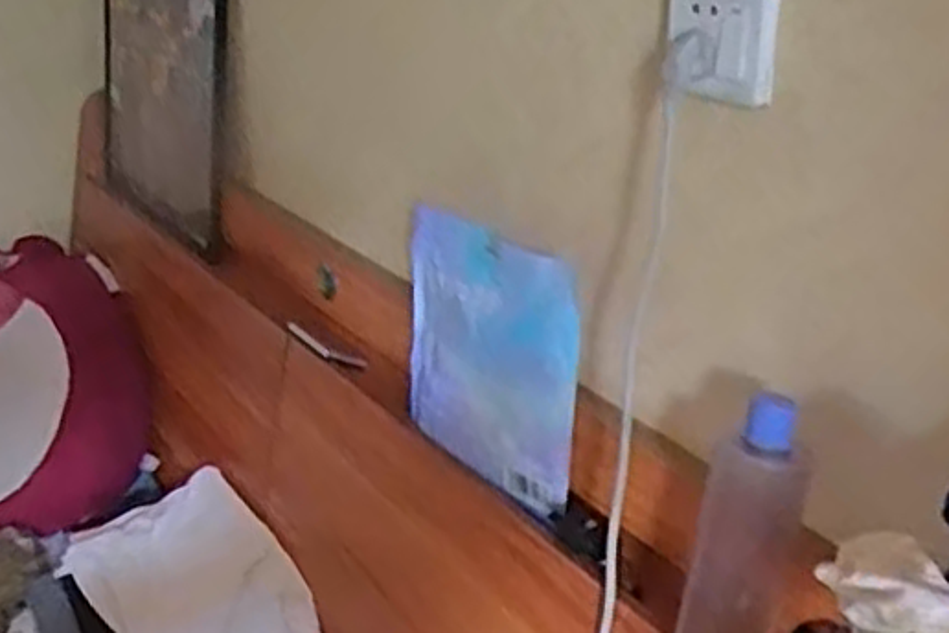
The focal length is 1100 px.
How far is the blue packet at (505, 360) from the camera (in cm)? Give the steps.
Edges: (420, 205), (557, 511)
Actual size ≈ 31.4 cm
Apparent size = √((557 − 420)² + (511 − 205)²) = 335 px
Distance from the camera = focal length × actual size ÷ apparent size = 1100 × 31.4 ÷ 335 = 103.1 cm
